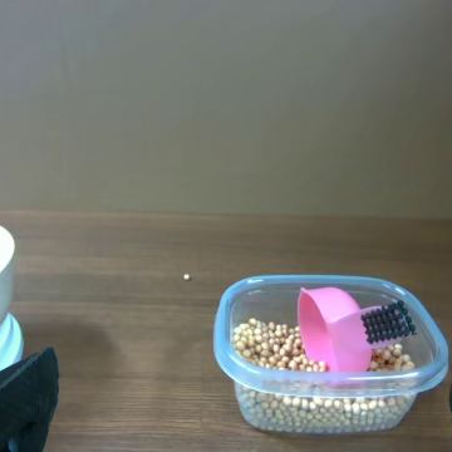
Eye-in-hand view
The distance from the fingertips to the pink scoop is 18.3 cm.
